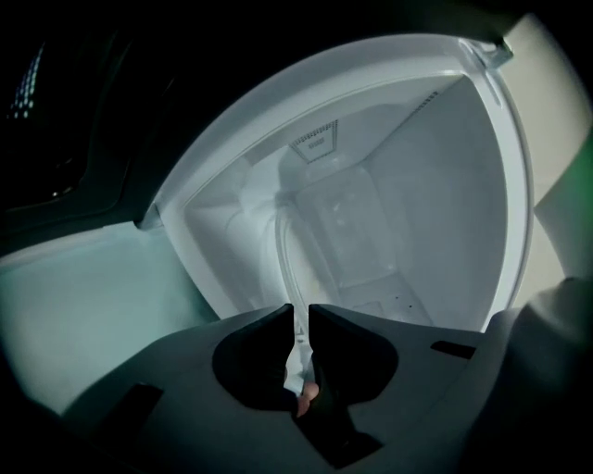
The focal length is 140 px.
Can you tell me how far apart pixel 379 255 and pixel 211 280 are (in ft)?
1.121

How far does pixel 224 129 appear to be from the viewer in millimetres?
46

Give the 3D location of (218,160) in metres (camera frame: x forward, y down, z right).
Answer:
(0.055, -0.035, -0.037)

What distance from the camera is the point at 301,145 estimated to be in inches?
5.65

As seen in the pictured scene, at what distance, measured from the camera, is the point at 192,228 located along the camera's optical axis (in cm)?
7.8

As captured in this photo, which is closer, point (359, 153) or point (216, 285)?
point (216, 285)

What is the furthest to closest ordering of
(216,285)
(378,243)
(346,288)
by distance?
1. (346,288)
2. (378,243)
3. (216,285)

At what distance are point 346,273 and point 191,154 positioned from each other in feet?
1.239

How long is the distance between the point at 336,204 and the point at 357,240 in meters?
0.099

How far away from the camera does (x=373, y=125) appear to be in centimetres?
10.5

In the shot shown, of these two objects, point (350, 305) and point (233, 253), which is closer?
point (233, 253)

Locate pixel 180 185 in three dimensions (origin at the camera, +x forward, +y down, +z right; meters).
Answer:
(0.062, -0.028, -0.066)

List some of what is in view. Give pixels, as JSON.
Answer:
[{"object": "clear glass turntable plate", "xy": [283, 249]}]

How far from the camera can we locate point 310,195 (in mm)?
313

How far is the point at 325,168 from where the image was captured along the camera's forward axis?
0.853ft

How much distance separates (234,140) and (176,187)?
4.5 cm

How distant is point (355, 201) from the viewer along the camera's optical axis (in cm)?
29.3

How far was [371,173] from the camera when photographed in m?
0.254
